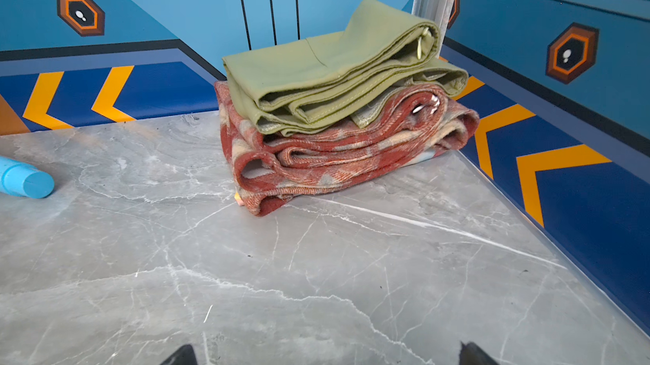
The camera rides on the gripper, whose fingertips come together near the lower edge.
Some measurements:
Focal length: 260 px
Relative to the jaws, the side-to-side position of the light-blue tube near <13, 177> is 28.3 cm to the left.
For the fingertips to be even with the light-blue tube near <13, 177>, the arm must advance 16.7 cm.
